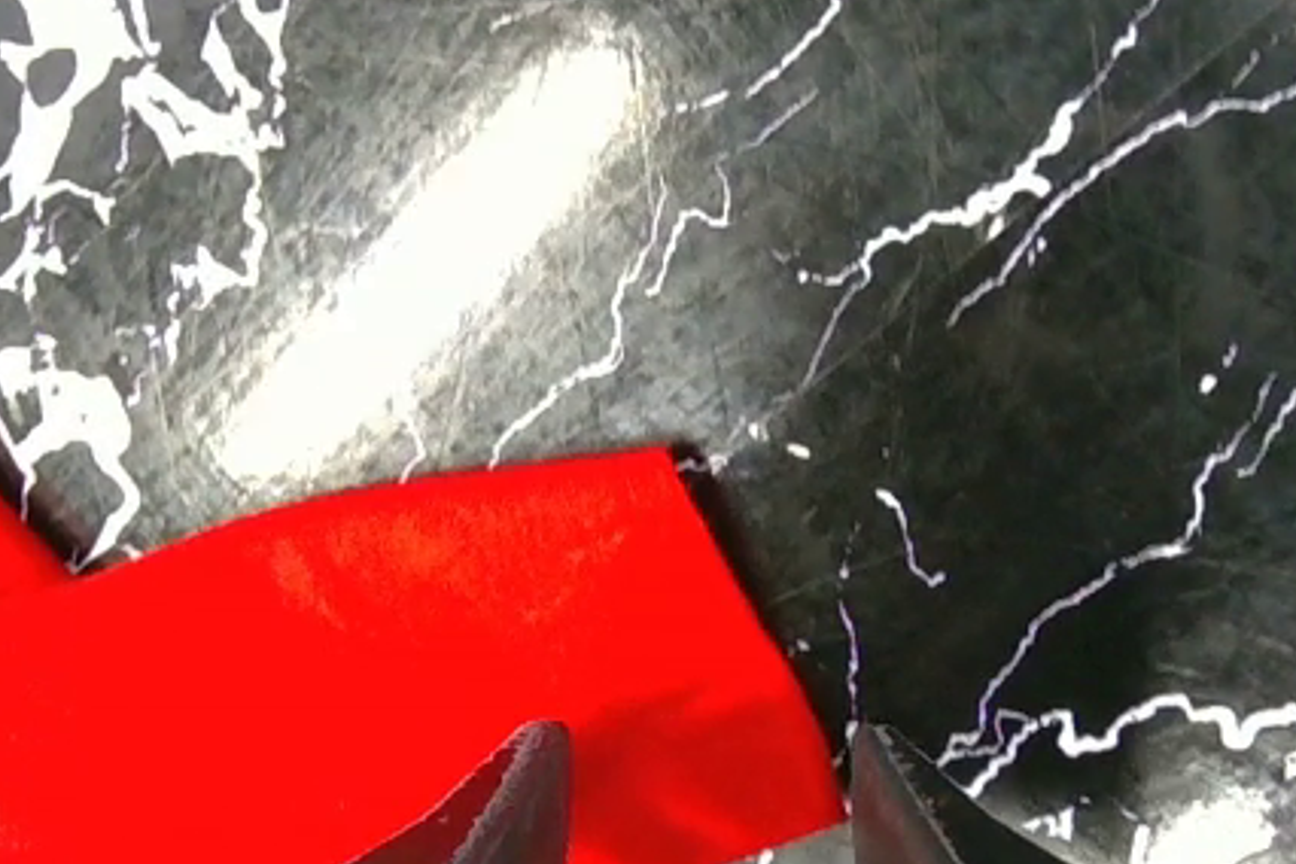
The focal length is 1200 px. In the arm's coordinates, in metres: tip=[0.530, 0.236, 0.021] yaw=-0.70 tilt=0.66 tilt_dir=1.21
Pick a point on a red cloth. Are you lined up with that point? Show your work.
Red cloth: pixel (10, 765)
Spot straight below the gripper: (714, 738)
Error right in the image: about -0.090 m
Error up in the image: about -0.004 m
Image right, in the arm's axes = (cos(yaw), sin(yaw)) = (cos(-0.70), sin(-0.70)) = (0.765, -0.644)
Image up, in the arm's axes = (-sin(yaw), cos(yaw)) = (0.644, 0.765)
Move = error right * image right + error up * image up = -0.090 * (0.765, -0.644) + (-0.004) * (0.644, 0.765) = (-0.071, 0.055) m
New position = tip + move = (0.530, 0.236) + (-0.071, 0.055) = (0.459, 0.291) m
Length of the move = sqrt((-0.071)^2 + 0.055^2) = 0.090 m
Lined up (within 0.02 m)? 0.090 >= 0.02, so no
